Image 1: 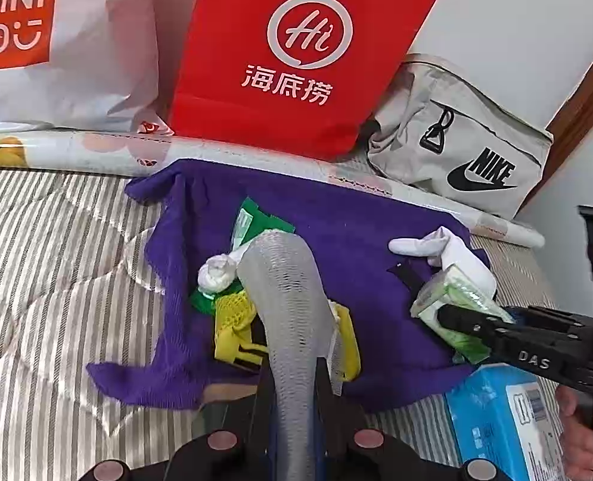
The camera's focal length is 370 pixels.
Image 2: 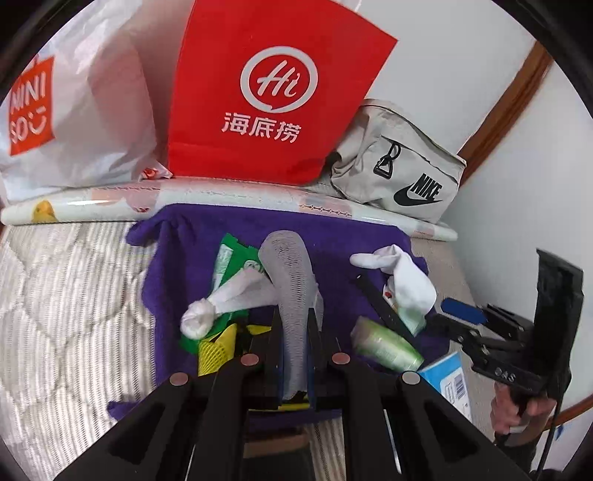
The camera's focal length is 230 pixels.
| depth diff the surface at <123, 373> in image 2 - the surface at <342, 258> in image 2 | -16.1 cm |
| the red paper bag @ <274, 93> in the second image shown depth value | 20.3 cm |
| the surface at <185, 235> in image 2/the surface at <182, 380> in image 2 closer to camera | the surface at <182, 380> in image 2 |
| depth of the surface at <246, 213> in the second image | 23.6 cm |
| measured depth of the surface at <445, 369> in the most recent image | 19.1 cm |
